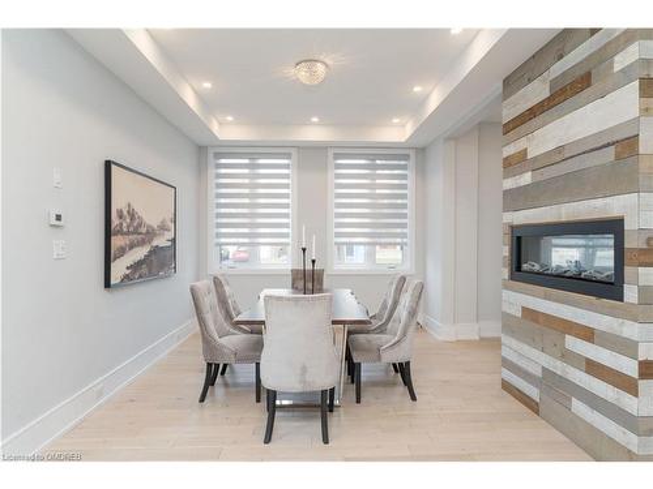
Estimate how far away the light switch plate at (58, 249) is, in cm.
247.0
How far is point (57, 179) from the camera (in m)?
2.469
